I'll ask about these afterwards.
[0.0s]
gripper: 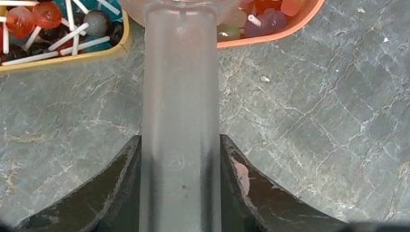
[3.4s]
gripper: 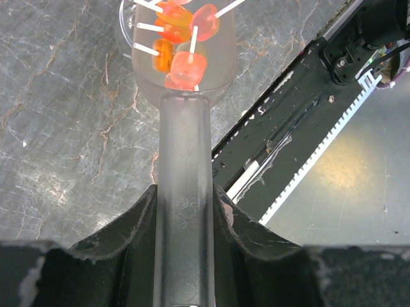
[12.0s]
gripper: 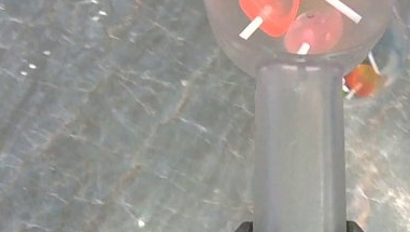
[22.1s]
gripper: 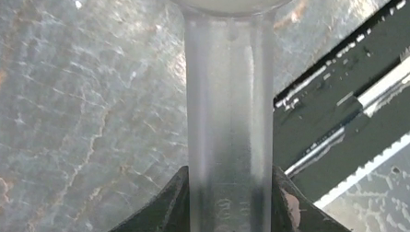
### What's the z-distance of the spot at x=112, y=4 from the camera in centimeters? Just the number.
29.6

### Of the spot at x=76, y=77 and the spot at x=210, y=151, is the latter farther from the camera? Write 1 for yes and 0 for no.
0

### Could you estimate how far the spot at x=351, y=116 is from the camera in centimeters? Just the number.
35.7

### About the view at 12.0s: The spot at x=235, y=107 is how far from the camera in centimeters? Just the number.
35.2

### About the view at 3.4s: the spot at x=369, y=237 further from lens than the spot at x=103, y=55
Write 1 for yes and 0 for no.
1

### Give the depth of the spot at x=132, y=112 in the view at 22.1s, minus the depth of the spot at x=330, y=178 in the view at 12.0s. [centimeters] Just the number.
21.8

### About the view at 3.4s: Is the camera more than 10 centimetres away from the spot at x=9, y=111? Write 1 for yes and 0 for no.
1

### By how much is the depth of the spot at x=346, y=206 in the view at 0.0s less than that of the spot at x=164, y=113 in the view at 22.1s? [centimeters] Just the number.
8.9

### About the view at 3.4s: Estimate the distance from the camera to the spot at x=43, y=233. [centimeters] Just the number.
29.0

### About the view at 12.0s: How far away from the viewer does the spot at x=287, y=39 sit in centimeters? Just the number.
13.1

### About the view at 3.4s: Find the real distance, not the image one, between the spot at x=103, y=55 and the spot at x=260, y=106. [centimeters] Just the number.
21.3

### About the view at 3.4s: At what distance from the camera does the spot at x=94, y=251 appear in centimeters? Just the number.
6.4

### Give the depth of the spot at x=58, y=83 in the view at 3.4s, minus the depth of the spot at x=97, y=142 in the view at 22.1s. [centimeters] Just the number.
-6.0

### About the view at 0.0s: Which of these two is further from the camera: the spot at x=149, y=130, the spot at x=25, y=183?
spot at x=25, y=183

